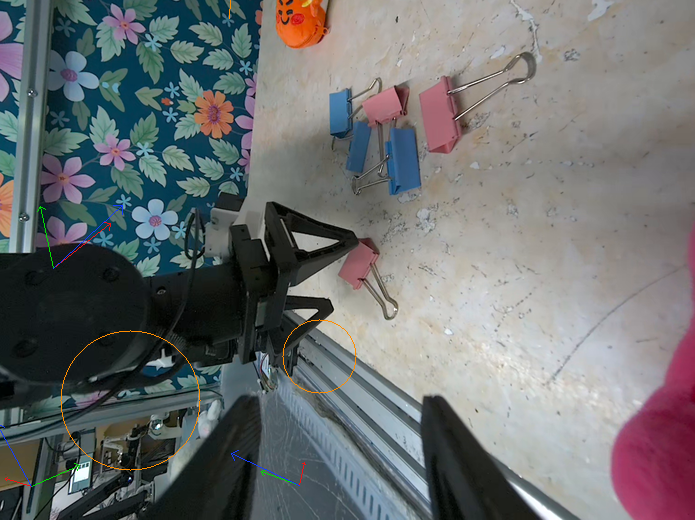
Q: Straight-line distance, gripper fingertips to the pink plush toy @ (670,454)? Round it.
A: 4 inches
